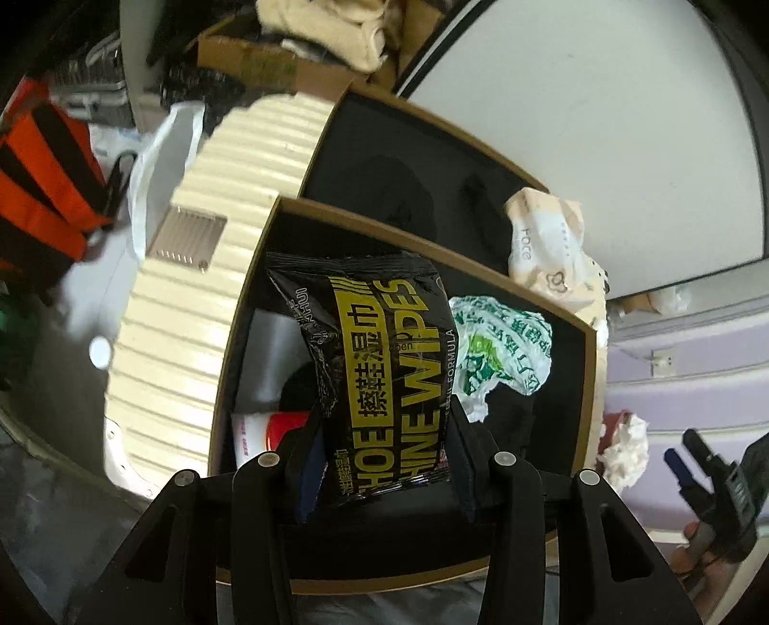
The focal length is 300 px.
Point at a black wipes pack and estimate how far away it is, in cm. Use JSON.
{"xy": [380, 380], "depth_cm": 9.3}
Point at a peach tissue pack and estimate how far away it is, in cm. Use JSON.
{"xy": [548, 250], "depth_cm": 26.4}
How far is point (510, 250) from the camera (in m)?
0.323
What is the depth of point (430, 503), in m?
0.235
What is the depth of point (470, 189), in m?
0.318
